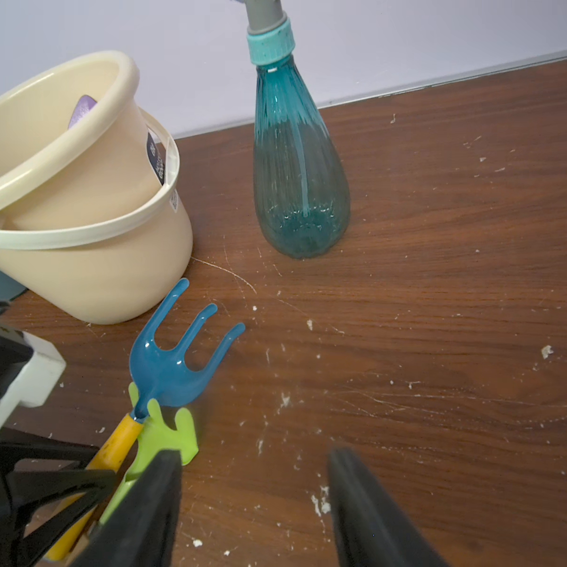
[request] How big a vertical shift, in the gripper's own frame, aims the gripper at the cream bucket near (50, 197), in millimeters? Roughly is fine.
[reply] up: 41 millimeters
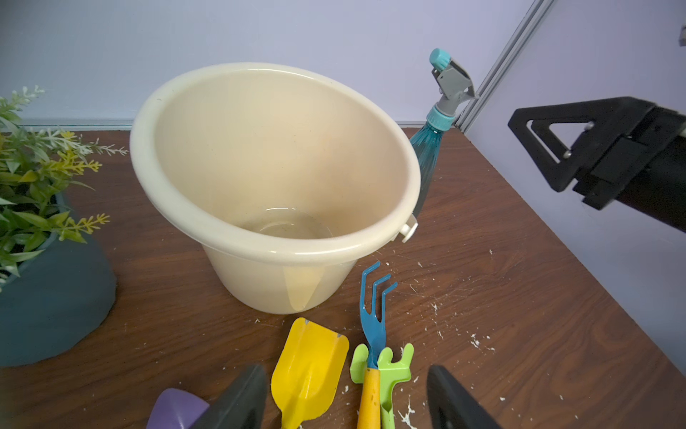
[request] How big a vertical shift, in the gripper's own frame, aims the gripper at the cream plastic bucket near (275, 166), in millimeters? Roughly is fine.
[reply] up: 17 millimeters
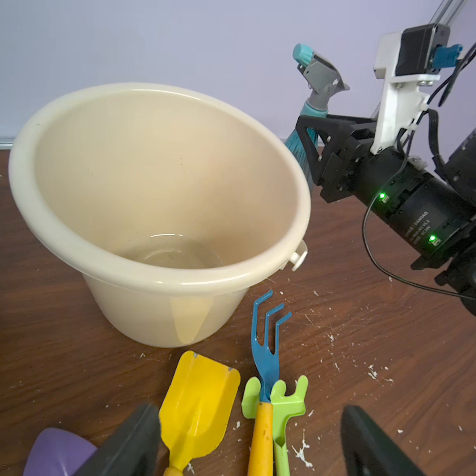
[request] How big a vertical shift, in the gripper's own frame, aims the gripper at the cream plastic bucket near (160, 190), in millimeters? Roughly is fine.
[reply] up: 7 millimeters
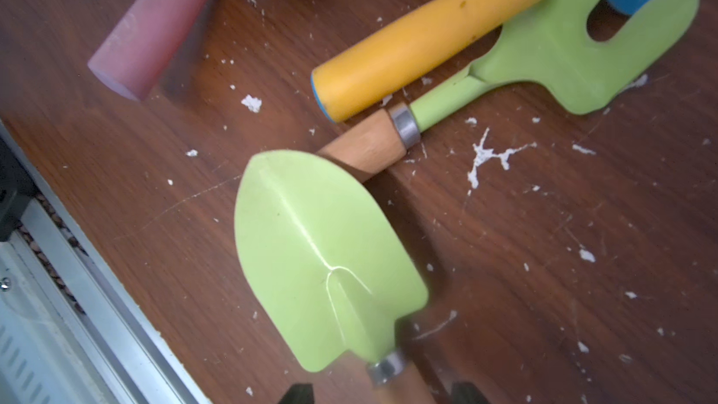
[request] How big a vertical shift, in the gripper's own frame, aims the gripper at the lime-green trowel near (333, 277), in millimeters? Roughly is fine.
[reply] up: 13 millimeters
